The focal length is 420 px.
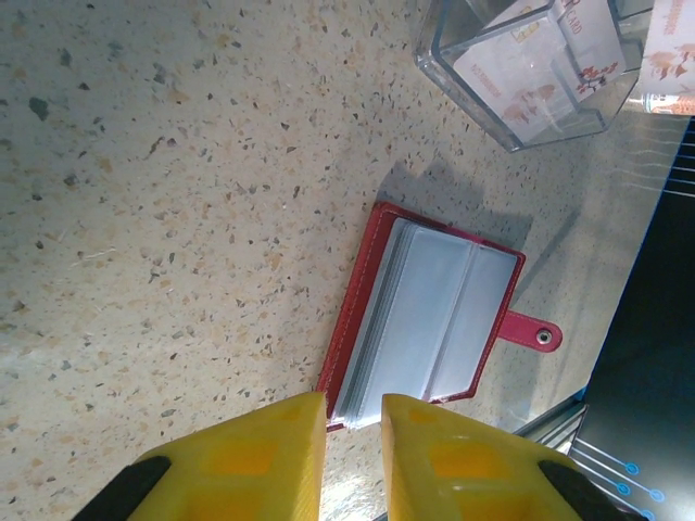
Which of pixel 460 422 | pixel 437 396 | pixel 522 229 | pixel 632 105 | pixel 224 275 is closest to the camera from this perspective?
pixel 460 422

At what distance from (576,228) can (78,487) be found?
387 mm

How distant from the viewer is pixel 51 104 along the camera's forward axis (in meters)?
0.089

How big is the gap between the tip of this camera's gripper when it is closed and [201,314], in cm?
6.3

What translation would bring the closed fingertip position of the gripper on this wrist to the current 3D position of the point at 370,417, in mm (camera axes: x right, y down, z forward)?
(10, 38, 101)

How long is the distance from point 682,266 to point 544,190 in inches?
19.95

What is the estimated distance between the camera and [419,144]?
18.1cm

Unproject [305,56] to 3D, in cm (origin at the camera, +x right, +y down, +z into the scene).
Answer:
(-1.3, -6.2, 12.9)

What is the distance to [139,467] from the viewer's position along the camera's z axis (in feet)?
0.198

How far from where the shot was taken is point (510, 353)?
348mm

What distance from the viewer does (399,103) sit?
165mm

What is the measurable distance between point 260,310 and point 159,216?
49 millimetres

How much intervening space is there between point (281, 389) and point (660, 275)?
27.87 inches

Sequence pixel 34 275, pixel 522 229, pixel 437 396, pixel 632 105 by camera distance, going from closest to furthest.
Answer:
1. pixel 34 275
2. pixel 437 396
3. pixel 522 229
4. pixel 632 105

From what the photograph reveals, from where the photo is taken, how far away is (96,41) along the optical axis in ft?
0.300

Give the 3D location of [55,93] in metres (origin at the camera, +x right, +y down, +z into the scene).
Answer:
(-0.062, -0.035, 0.089)

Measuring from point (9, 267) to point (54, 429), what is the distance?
46mm

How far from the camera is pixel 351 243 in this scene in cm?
17.0

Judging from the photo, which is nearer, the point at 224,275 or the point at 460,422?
the point at 460,422

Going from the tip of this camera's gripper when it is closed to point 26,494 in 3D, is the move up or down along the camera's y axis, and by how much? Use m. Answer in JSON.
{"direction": "down", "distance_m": 0.027}

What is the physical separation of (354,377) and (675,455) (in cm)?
69.6

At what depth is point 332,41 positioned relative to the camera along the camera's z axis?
0.134 m

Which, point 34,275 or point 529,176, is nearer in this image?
point 34,275

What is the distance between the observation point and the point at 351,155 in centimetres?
15.5

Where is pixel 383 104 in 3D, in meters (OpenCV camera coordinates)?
(0.014, -0.059, 0.159)

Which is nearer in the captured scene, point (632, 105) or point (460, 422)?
point (460, 422)

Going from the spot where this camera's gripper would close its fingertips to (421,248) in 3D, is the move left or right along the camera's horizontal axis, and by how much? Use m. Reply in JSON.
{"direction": "right", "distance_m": 0.031}
